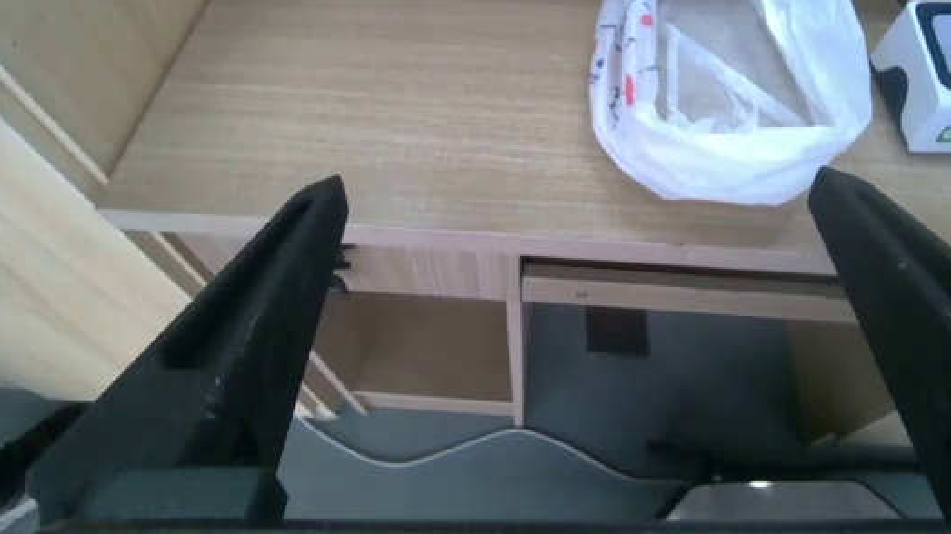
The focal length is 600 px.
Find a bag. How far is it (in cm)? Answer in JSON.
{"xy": [728, 73], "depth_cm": 49.9}
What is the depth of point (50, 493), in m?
0.07
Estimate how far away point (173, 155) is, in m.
0.46
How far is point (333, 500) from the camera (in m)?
0.95
